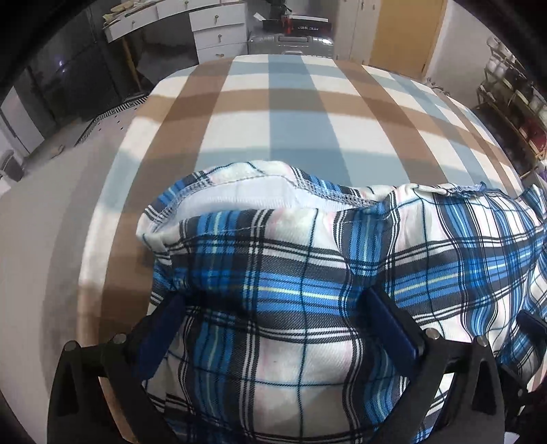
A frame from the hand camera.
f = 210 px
Depth-wise, of the surface at [343, 190] and the surface at [268, 102], the nearer is the surface at [343, 190].
The camera is separated from the surface at [419, 139] by 8.2 inches.
The depth of the surface at [111, 293] is 4.8 inches.
Of the surface at [408, 116] and the surface at [225, 154], the one with the larger depth is the surface at [408, 116].
